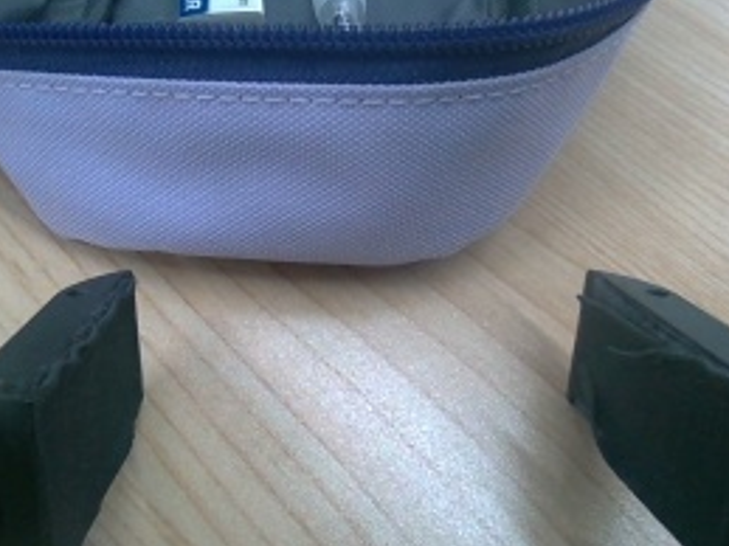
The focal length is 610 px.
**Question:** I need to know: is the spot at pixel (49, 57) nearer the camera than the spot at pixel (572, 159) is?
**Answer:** yes

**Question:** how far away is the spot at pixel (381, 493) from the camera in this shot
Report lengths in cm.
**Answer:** 9.6 centimeters

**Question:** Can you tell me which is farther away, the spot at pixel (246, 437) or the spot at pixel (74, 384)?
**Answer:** the spot at pixel (246, 437)

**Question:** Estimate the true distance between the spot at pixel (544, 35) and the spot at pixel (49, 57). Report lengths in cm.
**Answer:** 7.2 centimeters

